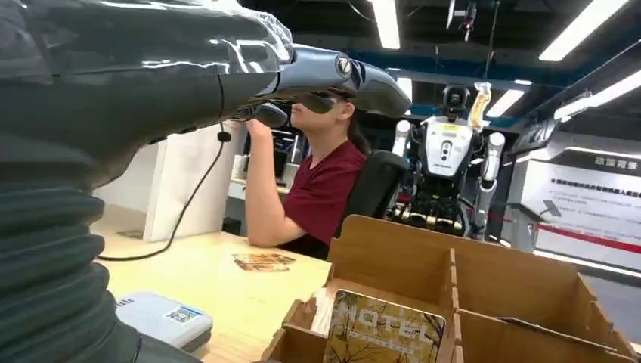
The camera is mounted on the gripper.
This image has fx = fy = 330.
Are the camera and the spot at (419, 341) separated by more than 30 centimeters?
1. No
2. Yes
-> 1
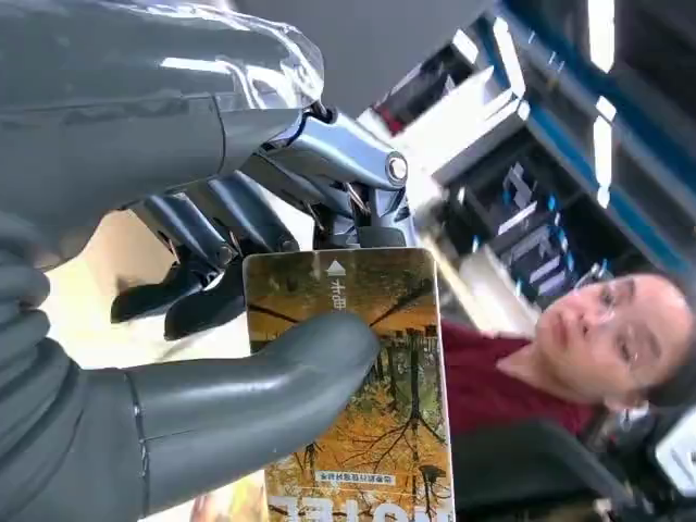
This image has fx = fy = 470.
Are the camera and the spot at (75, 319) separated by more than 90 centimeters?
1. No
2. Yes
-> 1
